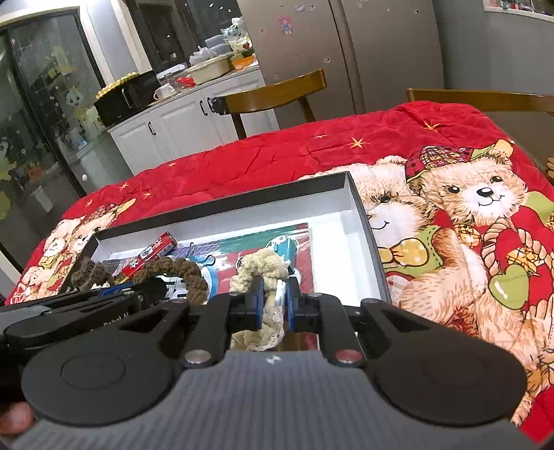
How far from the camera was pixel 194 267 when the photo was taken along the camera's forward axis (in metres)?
0.196

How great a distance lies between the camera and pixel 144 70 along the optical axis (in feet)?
5.657

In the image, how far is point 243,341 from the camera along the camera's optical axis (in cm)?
12.6

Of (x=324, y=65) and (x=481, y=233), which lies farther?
(x=324, y=65)

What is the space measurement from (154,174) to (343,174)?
15.47 inches

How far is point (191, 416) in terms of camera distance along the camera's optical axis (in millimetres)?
36

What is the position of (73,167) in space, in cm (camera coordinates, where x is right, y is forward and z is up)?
(-152.1, 150.0, 39.9)

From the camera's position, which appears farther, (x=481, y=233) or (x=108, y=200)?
(x=108, y=200)

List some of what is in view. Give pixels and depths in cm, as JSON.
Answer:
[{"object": "cream braided fabric scrunchie", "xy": [263, 267], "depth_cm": 15.0}]

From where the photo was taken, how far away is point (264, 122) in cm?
161.0

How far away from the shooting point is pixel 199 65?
1.434 meters

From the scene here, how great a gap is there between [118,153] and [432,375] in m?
2.451

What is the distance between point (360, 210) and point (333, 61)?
3.677 ft

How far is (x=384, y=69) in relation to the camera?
3.248 feet

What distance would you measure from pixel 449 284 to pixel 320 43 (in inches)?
46.33

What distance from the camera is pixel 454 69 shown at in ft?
2.916

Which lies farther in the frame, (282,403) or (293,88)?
(293,88)

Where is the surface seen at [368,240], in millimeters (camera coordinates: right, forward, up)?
(62, 160, -13)
